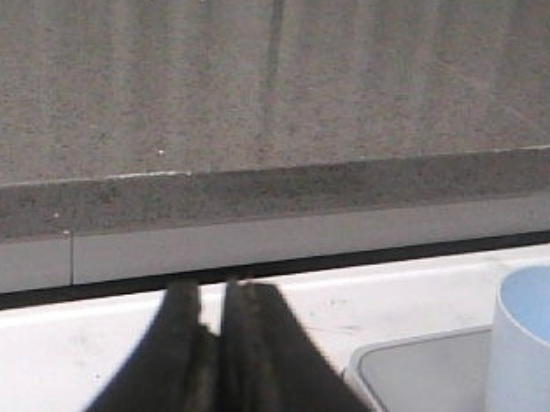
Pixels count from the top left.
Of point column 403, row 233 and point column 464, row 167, point column 403, row 233 is lower.
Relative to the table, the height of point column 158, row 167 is 95 millimetres.
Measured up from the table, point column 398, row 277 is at 0 millimetres.
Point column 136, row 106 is 95 millimetres above the table.
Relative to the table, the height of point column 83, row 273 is 16 millimetres.
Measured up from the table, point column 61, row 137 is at 96 millimetres.
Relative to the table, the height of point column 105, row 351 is 0 millimetres.
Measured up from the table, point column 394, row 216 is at 39 millimetres.
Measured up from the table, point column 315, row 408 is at 297 millimetres.
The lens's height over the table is 356 millimetres.
